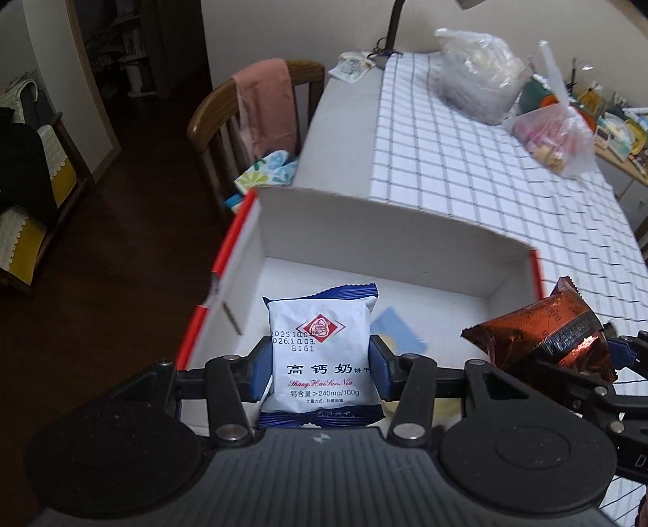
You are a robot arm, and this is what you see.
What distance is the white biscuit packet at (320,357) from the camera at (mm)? approximately 142 millimetres
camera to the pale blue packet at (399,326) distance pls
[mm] approximately 306 millimetres
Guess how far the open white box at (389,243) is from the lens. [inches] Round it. approximately 11 inches
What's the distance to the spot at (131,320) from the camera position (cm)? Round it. approximately 103 centimetres
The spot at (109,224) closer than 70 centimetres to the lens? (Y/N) N
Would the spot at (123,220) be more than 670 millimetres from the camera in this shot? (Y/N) Y
